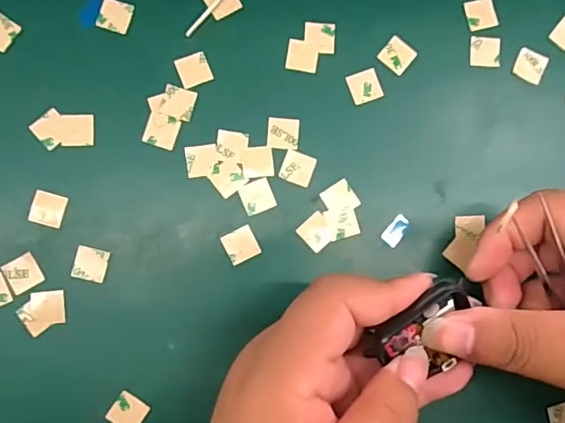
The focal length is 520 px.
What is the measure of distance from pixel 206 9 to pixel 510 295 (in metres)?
0.198

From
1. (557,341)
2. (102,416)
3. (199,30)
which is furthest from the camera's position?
(199,30)

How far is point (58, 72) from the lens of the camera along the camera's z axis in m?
0.252

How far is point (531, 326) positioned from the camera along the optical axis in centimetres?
19.7

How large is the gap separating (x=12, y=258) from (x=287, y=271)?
0.130 metres

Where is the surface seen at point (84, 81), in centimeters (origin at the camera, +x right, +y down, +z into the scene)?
(-9.7, -6.3, 25.2)

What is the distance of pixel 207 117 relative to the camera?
0.255 metres

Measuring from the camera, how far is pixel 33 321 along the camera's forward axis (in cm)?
23.7

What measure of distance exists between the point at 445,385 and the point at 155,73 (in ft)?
0.645

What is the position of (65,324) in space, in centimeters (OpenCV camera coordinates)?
(-10.3, 5.4, 24.0)

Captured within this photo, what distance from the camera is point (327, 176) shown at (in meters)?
0.257

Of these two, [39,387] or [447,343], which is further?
[39,387]

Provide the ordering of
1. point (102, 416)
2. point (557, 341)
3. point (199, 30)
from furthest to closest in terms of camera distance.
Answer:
point (199, 30), point (102, 416), point (557, 341)

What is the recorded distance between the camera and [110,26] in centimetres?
25.7

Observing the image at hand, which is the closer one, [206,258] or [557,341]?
[557,341]

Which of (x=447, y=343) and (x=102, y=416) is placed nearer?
(x=447, y=343)

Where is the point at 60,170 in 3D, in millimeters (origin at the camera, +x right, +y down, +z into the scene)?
(-107, -20, 247)

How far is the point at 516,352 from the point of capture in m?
0.196

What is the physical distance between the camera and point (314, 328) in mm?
184

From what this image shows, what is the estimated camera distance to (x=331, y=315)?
0.186m

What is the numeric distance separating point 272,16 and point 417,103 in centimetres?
8.5

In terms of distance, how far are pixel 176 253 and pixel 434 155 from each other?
137 mm
